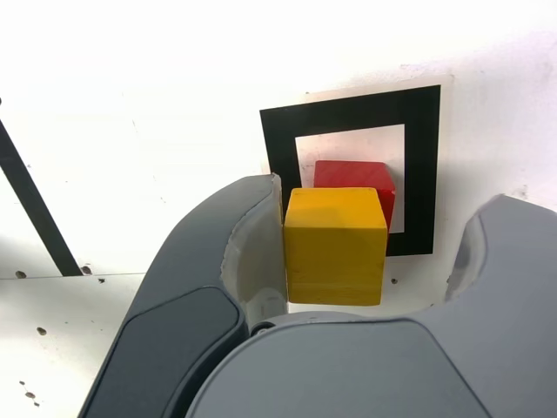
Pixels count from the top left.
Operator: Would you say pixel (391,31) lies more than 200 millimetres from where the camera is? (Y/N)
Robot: N.
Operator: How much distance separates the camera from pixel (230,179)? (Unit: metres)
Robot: I'd say 0.218 metres.
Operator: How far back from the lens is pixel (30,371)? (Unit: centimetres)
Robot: The camera is 35.2 centimetres from pixel (30,371).
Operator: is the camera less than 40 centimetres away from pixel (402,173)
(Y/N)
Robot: Y.
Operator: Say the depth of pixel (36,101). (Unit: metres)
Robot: About 0.211 metres.
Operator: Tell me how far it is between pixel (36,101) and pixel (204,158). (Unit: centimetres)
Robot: About 11.2 centimetres.
